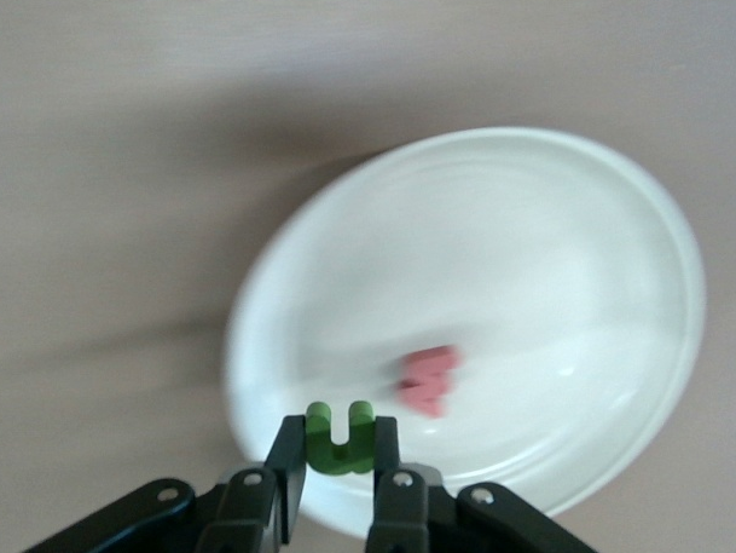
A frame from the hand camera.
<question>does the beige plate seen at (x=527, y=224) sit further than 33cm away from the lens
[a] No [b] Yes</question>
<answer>[a]</answer>
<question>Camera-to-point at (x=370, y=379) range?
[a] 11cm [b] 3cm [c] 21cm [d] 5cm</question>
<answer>[c]</answer>
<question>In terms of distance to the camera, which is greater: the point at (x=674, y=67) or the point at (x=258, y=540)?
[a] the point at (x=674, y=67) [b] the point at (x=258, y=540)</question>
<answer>[a]</answer>
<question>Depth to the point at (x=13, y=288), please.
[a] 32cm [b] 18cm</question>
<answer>[b]</answer>
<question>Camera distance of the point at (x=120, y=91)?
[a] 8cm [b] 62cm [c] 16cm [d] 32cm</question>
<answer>[c]</answer>
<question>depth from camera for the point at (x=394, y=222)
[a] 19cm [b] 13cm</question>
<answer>[a]</answer>
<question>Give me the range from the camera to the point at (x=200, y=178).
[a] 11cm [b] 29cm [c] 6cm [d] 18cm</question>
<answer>[d]</answer>
